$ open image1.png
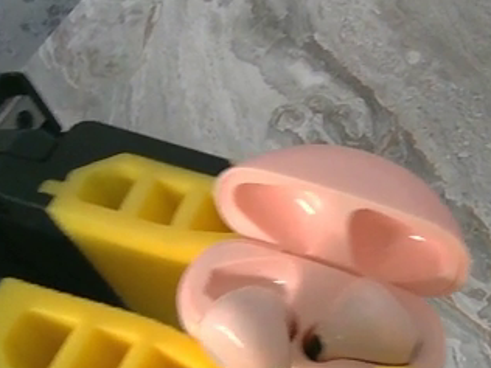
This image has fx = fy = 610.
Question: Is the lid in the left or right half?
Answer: right

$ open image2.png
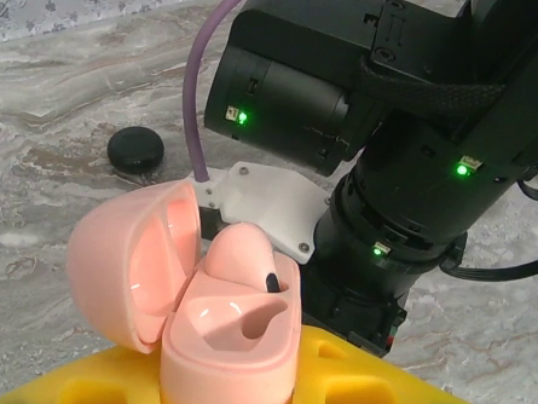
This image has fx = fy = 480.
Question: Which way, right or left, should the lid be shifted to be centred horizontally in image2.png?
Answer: right

